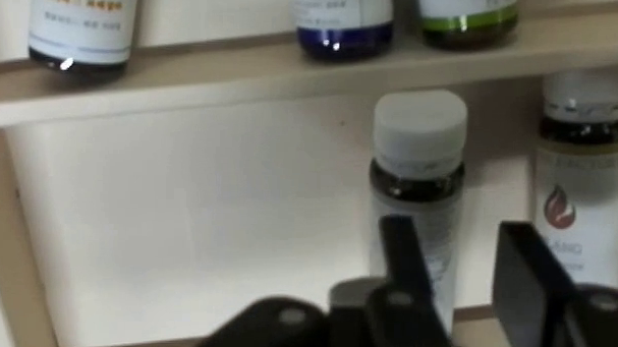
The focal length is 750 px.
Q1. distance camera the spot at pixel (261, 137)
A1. 20.9 cm.

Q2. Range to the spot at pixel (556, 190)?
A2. 19.8 cm.

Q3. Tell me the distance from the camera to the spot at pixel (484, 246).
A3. 22.2 cm.

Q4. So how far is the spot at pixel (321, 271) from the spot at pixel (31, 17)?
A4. 10.6 cm.

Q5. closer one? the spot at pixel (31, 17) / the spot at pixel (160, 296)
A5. The spot at pixel (31, 17).

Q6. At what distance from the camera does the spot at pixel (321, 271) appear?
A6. 22.5 cm.

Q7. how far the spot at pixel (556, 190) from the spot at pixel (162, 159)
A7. 10.8 cm.

